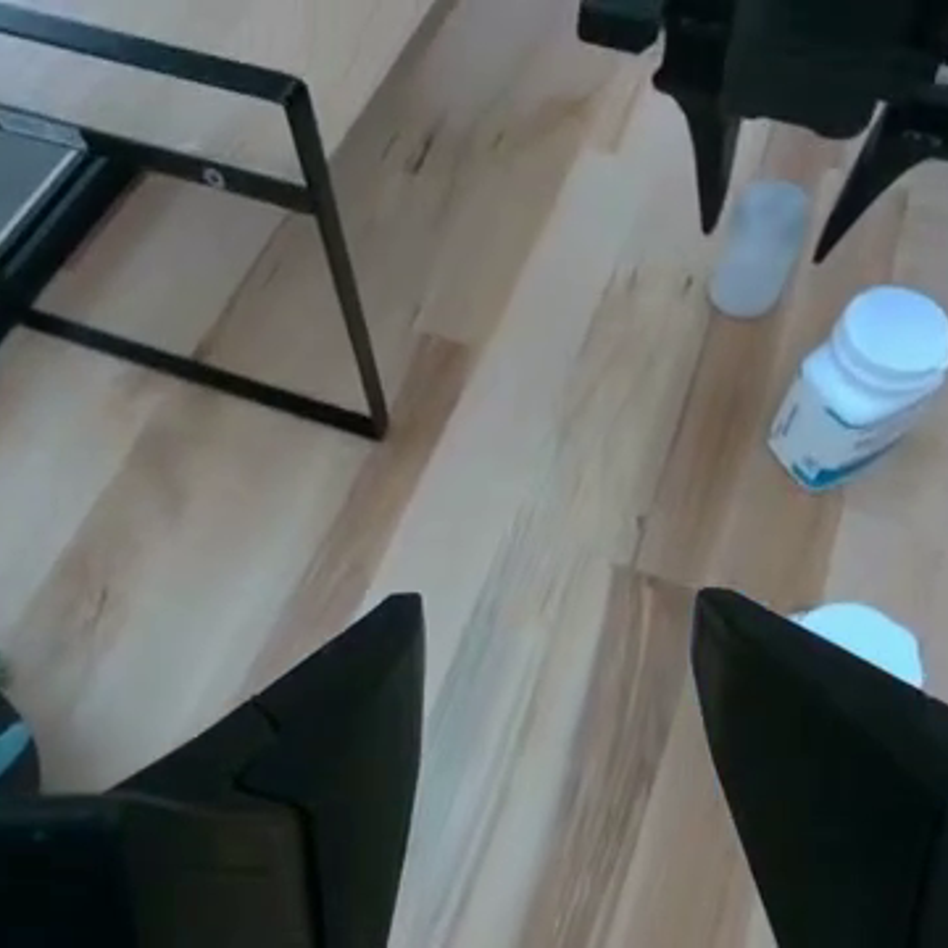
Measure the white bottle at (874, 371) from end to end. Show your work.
Physical size ~ 8.8 cm
Opposite edges: (793, 474), (931, 301)
Apparent size = sqrt((931 - 793)**2 + (474 - 301)**2) = 221 px
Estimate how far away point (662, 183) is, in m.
0.460
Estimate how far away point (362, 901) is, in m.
0.074
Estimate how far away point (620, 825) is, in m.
0.310
